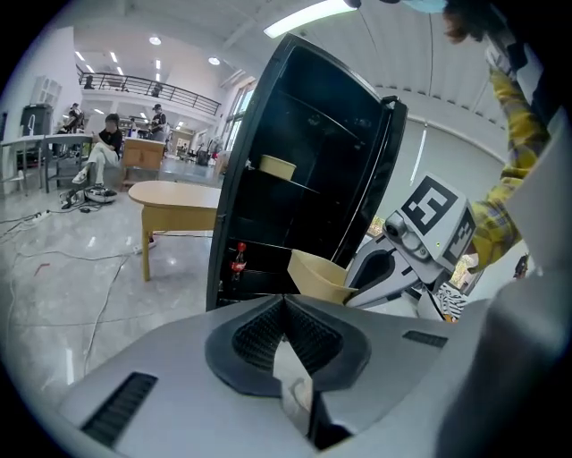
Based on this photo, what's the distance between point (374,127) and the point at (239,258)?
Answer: Going straight from point (374,127) to the point at (239,258) covers 604 millimetres.
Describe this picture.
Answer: A wide-angle view over a gripper shows an open dark cabinet with shelves, a wooden table, another device with a black-and-white marker, and people in a large bright room.
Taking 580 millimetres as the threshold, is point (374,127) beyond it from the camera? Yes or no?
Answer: No.
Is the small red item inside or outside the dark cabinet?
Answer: Inside
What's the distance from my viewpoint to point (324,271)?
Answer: In this image, the depth of point (324,271) is roughly 308 millimetres.
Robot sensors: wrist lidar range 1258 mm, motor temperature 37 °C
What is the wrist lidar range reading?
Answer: The wrist lidar range reading is 1258 mm.
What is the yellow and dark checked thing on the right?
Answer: It is the sleeve of a person's plaid shirt.
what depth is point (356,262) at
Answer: The z-distance from the camera to point (356,262) is 194 millimetres.
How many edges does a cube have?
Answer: A cube has 12 edges.
